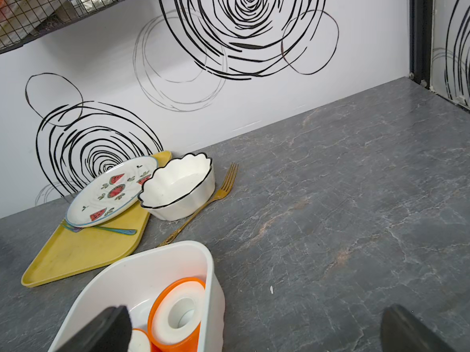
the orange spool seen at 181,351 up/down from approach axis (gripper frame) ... down by 17.4 cm
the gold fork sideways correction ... left by 4.9 cm
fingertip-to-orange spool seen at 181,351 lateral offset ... left by 7.2 cm
